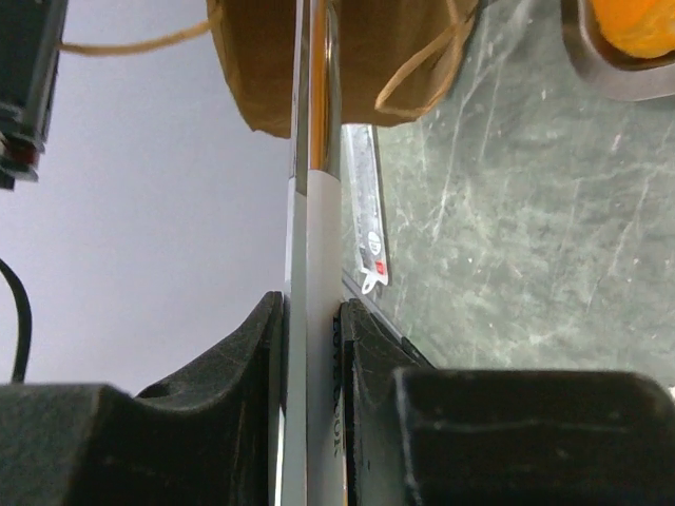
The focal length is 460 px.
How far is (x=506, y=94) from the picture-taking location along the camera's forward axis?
0.24 metres

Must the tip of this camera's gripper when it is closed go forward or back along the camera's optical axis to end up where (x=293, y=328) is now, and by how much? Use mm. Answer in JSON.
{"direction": "back", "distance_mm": 24}

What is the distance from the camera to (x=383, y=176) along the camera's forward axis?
16.57 inches

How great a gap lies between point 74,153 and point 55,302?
0.19 meters

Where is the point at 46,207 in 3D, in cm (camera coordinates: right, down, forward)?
(-35.2, -5.5, 54.8)

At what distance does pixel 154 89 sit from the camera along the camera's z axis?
546 mm

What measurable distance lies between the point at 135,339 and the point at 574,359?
57.3 centimetres

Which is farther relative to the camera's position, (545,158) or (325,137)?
(545,158)

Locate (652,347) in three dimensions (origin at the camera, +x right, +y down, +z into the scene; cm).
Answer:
(13.0, 3.9, 18.8)

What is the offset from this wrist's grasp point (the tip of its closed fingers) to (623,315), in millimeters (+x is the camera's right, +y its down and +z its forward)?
(131, 9, 49)

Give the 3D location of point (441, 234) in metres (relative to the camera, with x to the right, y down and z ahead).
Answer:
(0.077, -0.014, 0.340)

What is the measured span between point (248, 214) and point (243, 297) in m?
0.12

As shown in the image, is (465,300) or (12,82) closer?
(12,82)

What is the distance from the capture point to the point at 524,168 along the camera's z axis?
240 mm

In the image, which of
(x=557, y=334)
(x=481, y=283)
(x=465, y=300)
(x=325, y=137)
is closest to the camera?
(x=325, y=137)

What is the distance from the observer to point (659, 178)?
0.563 feet

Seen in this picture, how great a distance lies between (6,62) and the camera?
163 millimetres

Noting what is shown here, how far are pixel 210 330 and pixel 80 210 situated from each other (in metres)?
0.24

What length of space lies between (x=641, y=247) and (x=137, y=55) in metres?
0.55

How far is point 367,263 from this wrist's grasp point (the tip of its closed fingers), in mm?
344

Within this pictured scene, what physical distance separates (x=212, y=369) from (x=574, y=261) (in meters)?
0.19

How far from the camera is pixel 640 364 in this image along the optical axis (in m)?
0.19

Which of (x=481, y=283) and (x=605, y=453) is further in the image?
(x=481, y=283)

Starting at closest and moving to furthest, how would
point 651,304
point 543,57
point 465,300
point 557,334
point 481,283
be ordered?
point 651,304
point 543,57
point 557,334
point 481,283
point 465,300

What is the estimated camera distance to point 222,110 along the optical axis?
0.58 meters

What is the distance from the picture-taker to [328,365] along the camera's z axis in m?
0.12

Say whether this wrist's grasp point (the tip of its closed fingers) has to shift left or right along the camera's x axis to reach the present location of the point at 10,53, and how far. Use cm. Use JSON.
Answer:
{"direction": "left", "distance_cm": 11.3}
